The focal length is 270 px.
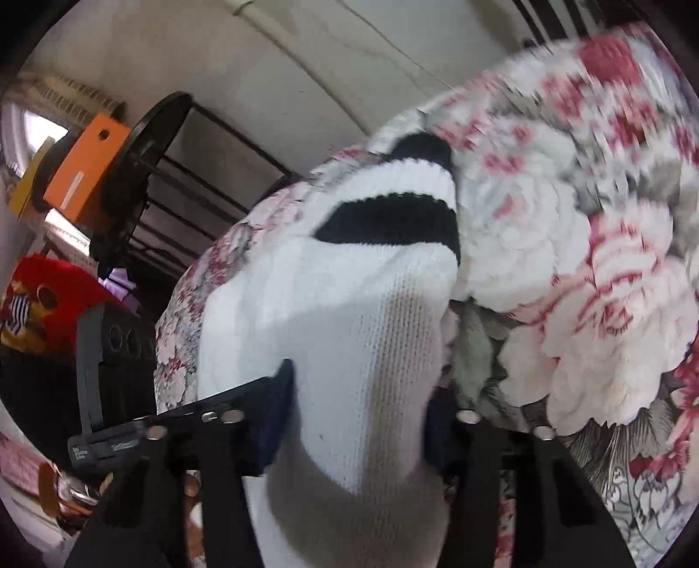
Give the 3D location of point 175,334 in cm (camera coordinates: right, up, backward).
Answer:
(-29.4, -6.4, -37.7)

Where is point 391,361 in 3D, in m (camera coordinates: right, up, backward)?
(0.014, -0.023, -0.090)

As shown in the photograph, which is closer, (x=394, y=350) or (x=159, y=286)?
(x=394, y=350)

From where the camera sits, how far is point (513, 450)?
61 millimetres

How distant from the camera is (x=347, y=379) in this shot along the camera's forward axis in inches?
3.66

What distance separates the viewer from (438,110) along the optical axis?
14.4cm

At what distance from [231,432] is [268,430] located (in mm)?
13

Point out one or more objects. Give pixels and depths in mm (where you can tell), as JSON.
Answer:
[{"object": "black rack", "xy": [144, 144], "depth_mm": 405}, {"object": "orange box", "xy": [83, 171]}]

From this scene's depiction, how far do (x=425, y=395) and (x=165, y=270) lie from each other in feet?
4.475

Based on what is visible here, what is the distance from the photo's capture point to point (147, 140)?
406mm

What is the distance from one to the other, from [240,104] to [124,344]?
26.50 inches

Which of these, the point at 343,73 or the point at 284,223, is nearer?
the point at 284,223

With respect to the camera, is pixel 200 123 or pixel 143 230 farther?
pixel 143 230

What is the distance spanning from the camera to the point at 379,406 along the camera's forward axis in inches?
3.35

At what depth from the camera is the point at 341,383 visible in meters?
0.094

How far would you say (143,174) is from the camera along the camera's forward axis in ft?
1.816

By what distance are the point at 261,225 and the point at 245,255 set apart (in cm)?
4.0

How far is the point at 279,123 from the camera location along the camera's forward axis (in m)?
0.575
